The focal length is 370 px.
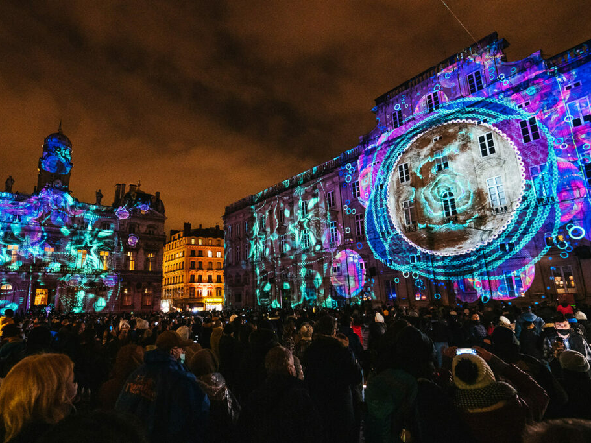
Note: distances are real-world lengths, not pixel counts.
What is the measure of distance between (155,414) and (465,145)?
93.6ft

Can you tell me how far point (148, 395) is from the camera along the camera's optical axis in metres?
3.16

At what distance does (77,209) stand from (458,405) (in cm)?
4902

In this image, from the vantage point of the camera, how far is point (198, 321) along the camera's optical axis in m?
12.0

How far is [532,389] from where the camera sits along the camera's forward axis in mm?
3739

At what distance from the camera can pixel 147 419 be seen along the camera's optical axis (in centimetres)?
310

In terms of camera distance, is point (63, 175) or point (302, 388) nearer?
point (302, 388)

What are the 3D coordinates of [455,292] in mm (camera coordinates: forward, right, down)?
(26613, 10794, 4907)

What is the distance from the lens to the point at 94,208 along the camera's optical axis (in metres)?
43.7

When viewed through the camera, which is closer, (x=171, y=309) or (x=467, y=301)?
(x=467, y=301)

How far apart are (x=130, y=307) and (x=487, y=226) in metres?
39.1

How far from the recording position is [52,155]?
46.6m

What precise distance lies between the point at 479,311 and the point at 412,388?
16.4m

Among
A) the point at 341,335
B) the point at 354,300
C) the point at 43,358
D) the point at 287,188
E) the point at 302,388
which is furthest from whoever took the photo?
the point at 287,188

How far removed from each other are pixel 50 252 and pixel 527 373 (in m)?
48.0

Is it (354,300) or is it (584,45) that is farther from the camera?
(354,300)

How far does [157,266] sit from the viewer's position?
153 feet

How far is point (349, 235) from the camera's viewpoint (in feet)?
114

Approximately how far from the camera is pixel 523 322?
27.7ft

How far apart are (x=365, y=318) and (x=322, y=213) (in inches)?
990

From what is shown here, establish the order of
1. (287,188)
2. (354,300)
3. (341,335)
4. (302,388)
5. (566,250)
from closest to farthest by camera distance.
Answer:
(302,388) < (341,335) < (566,250) < (354,300) < (287,188)

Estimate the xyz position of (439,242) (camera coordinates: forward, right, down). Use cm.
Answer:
(2788, 1024, 150)

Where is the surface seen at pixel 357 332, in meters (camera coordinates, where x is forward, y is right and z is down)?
(11.84, 1.88, 3.50)
